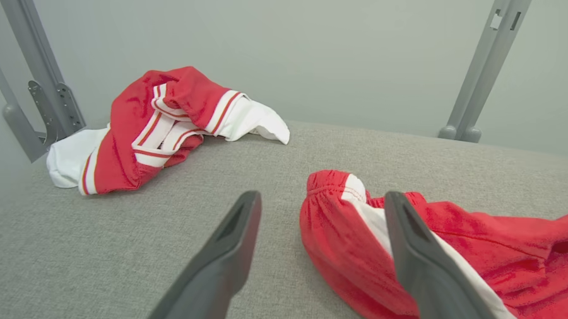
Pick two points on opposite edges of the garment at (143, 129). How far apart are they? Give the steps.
True size ~ 21.8 cm
Opposite edges: (47, 159), (248, 98)
Size in the image = sqrt((248 - 47)**2 + (159 - 98)**2) = 210 px
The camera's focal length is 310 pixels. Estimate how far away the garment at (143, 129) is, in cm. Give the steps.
Distance from the camera = focal length * true size / size in the image = 310 * 21.8 / 210 = 32.2 cm
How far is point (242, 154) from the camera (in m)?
0.343
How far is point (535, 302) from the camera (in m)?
0.193
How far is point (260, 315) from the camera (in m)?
0.210
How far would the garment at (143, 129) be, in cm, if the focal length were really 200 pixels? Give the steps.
Distance from the camera = focal length * true size / size in the image = 200 * 21.8 / 210 = 20.8 cm
